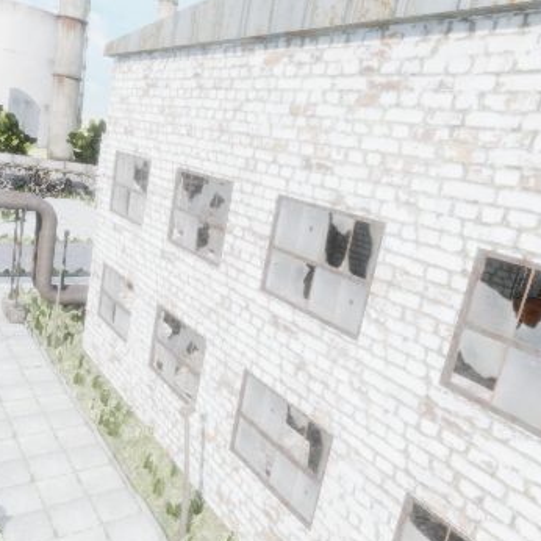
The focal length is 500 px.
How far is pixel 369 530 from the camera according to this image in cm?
860

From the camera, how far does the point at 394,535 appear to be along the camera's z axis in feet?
27.1

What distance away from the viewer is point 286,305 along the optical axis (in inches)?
404

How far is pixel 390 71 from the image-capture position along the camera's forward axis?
8.36 meters

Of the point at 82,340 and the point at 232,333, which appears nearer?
the point at 232,333

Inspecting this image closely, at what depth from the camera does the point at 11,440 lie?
13.2 metres

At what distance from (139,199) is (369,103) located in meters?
12.4

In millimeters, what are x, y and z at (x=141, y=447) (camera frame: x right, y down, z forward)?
(-3729, 5085, 14090)

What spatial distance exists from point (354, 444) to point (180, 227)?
44.8 feet

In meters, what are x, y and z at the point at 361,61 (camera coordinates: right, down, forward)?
(1.56, -3.62, 8.81)

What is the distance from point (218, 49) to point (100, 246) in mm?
8947

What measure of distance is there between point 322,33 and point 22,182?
57.4 meters

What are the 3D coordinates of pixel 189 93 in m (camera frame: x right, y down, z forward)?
(-2.19, -4.73, 13.27)

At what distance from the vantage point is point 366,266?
20.5m

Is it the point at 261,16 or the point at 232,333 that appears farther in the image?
the point at 232,333

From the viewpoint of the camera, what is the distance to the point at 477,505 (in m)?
7.17

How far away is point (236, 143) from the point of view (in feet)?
38.1

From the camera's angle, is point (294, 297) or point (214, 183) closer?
point (294, 297)

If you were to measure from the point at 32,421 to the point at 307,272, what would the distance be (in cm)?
1049

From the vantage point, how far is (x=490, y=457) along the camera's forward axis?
7.05 metres

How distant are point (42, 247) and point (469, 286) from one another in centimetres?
1810

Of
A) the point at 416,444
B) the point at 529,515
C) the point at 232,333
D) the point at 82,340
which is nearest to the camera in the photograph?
the point at 529,515

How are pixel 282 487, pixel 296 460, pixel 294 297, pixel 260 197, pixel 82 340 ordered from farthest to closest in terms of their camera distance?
1. pixel 82 340
2. pixel 294 297
3. pixel 282 487
4. pixel 260 197
5. pixel 296 460
